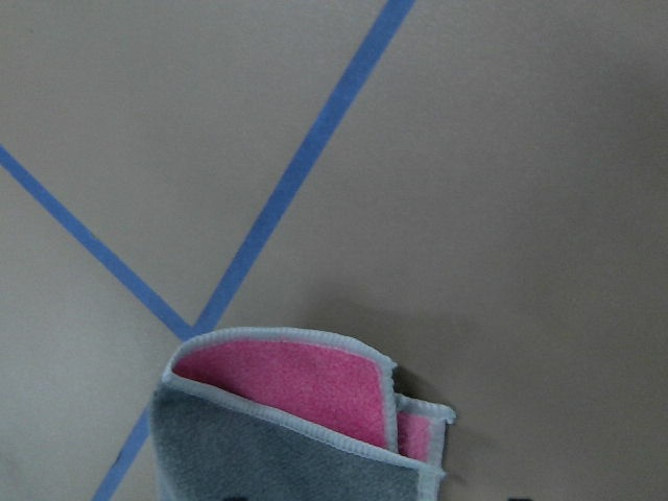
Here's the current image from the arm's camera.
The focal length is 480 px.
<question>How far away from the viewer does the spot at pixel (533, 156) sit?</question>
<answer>17.2 cm</answer>
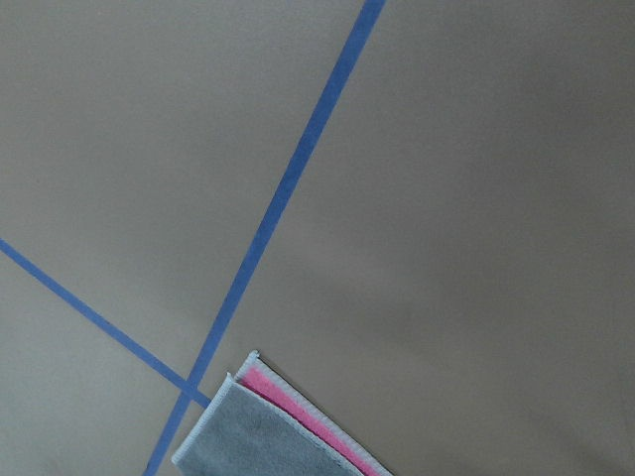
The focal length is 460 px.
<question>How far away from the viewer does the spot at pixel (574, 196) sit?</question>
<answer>22.8 cm</answer>
